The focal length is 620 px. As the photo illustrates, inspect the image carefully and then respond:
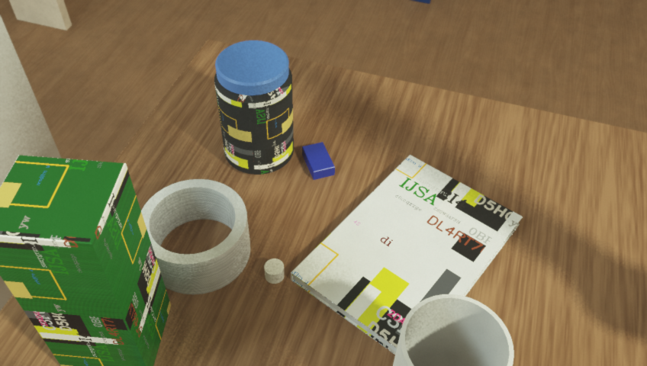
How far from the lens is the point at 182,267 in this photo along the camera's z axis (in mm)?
519

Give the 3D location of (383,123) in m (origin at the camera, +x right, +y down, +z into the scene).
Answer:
(0.069, -0.069, 0.706)

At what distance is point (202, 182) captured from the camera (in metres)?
0.576

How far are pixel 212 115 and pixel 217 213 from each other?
6.21 inches

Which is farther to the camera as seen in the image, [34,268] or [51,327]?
[51,327]

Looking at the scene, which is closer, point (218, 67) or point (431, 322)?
point (431, 322)

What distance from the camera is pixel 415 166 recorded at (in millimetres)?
644

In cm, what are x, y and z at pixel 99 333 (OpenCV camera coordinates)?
(-16.3, 11.0, 44.9)

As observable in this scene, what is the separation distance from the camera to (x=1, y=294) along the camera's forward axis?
1.073 m

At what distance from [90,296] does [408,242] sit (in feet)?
0.951

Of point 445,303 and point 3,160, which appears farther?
point 3,160

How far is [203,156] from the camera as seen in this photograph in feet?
2.182

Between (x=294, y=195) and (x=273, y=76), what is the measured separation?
130 millimetres

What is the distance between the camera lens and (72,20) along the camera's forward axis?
2.166 m

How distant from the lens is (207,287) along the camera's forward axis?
54.7 cm

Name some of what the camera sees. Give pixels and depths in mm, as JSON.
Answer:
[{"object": "cap", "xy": [274, 271], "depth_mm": 552}, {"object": "block", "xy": [318, 161], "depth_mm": 646}, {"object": "book", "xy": [405, 249], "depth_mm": 573}]

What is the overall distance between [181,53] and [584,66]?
1343 mm

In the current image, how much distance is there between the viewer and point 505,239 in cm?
59.6
